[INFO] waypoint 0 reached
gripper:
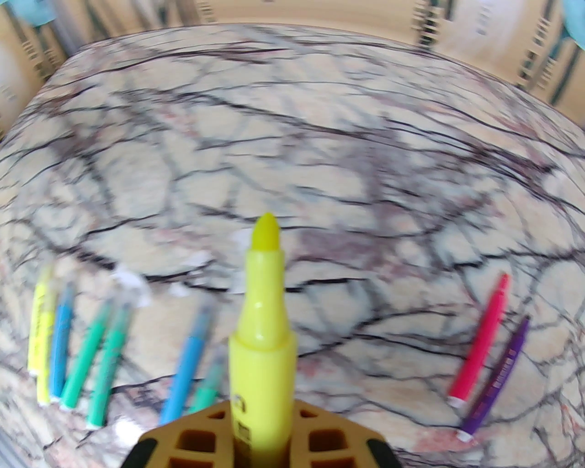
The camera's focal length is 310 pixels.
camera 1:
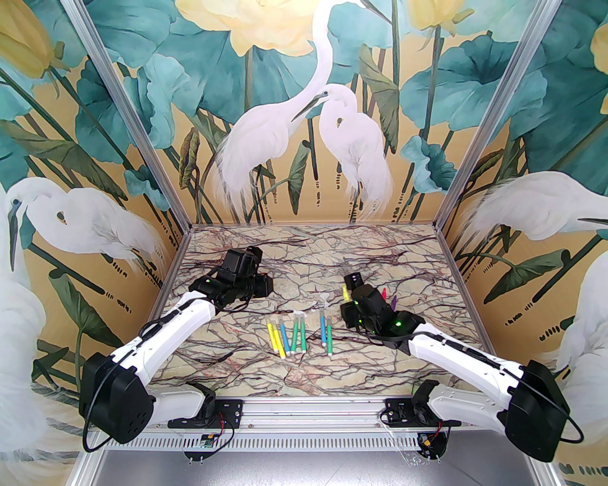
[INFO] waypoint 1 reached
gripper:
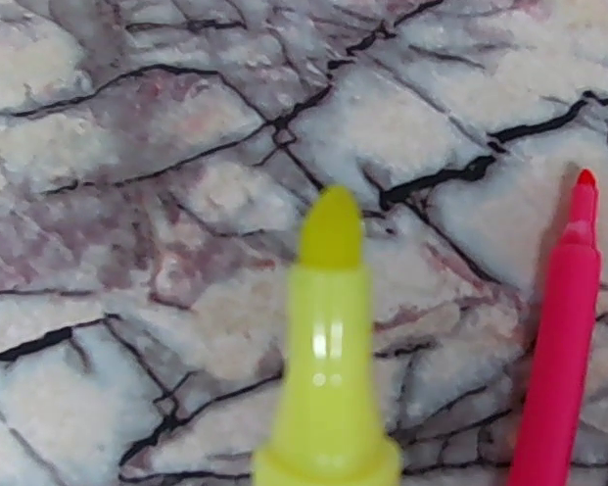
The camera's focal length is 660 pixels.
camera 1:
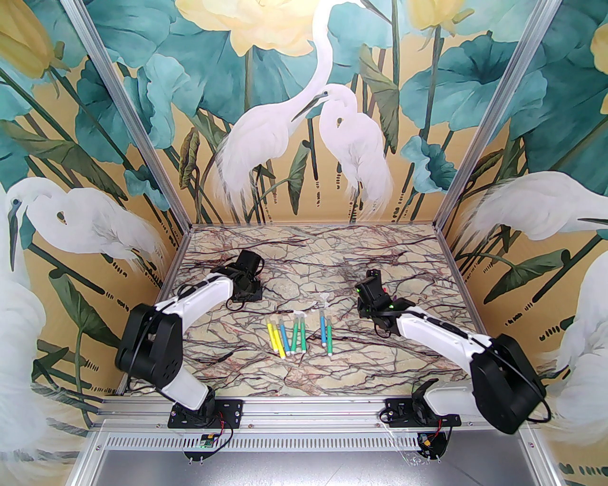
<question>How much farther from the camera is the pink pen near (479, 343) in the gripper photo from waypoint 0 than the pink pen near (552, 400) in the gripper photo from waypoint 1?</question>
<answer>1.1 in.</answer>
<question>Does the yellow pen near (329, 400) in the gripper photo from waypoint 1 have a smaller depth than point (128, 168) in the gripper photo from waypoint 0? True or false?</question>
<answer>True.</answer>
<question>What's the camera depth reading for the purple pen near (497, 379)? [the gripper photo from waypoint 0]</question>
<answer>6.4 in.</answer>
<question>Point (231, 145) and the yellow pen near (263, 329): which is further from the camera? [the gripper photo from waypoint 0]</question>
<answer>Point (231, 145).</answer>
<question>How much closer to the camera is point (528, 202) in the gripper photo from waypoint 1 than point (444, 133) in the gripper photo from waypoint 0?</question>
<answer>3.8 in.</answer>
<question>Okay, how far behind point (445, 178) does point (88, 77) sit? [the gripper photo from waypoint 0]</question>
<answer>7.1 in.</answer>
